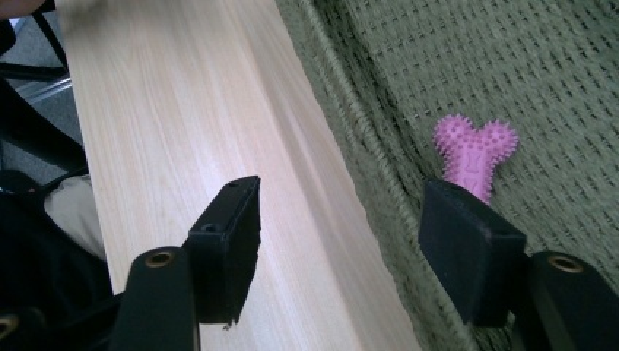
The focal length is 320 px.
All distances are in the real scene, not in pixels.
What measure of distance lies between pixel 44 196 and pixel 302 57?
401 mm

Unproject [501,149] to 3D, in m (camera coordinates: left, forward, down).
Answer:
(-0.137, 0.225, -0.018)

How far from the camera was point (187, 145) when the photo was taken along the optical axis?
0.996ft

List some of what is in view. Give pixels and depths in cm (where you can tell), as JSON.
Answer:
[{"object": "pink spiky bone-shaped toy", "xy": [475, 154], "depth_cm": 22.5}, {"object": "basket wall", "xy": [351, 160]}]

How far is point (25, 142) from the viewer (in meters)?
0.49

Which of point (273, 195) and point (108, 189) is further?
point (108, 189)

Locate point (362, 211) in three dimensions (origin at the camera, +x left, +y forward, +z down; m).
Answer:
(-0.044, 0.261, 0.030)

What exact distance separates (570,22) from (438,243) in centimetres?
30.1

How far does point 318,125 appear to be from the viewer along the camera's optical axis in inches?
11.34

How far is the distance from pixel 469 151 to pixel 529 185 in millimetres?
61

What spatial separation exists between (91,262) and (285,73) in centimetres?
31.8

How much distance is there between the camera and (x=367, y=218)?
0.25 meters

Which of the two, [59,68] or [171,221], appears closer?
[171,221]

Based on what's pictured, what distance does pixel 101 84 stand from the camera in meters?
0.34

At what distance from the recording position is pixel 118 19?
363mm

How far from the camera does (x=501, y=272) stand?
70 millimetres

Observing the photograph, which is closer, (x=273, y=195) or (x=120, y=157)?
(x=273, y=195)

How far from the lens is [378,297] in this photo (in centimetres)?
24.2
